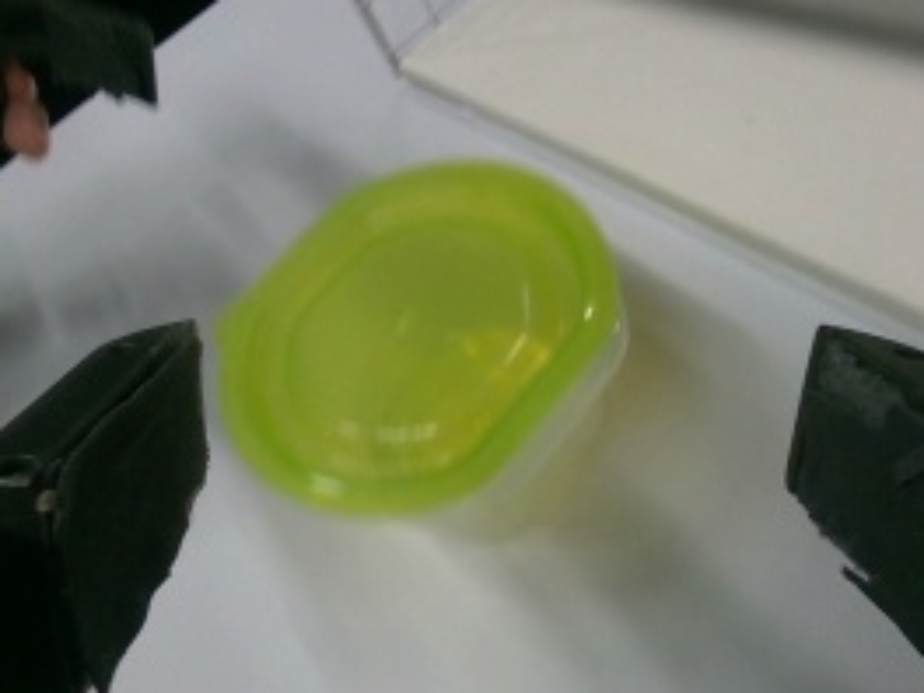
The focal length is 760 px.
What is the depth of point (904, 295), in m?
0.190
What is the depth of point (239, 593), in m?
0.236
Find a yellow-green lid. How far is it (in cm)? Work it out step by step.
Position in the image: (428, 334)
Endpoints: (266, 480), (569, 195)
Apparent span = √((569 − 266)² + (480 − 195)²) = 416 px
True span ≈ 10.0 cm
Depth = focal length × true span / apparent span = 760 × 10.0 / 416 = 18.3 cm
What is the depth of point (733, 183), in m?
0.232
